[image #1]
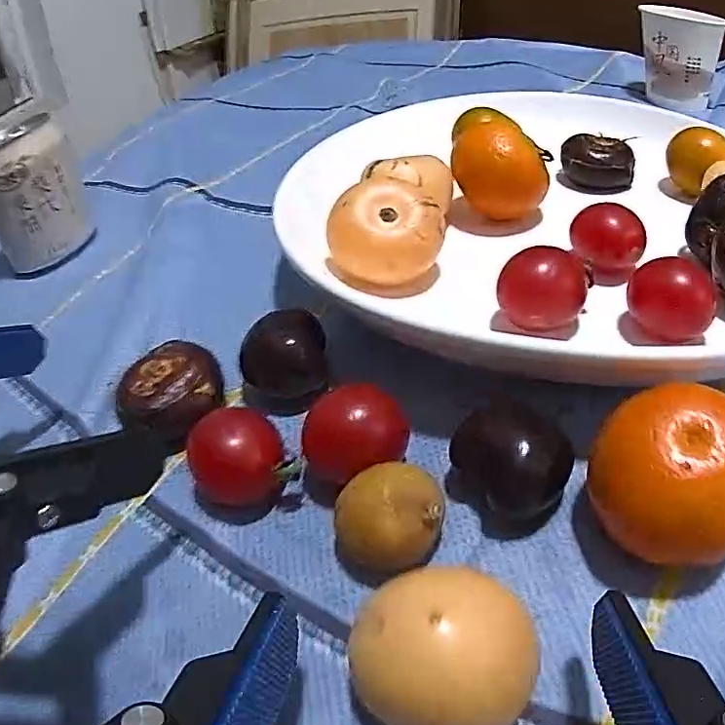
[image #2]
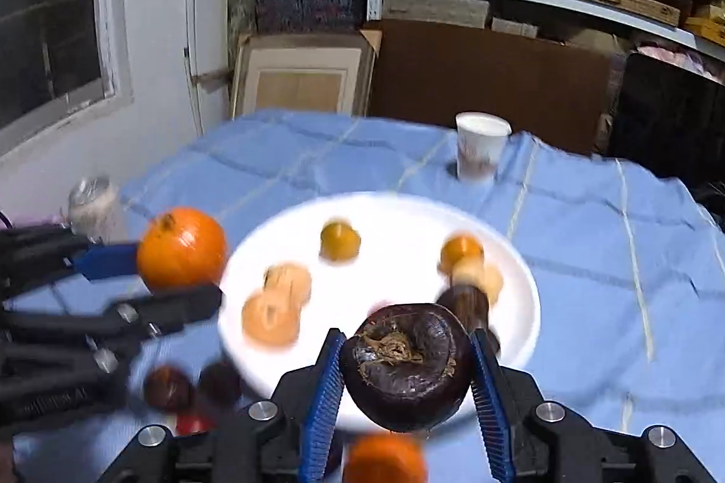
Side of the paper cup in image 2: right.
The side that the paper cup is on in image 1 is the right.
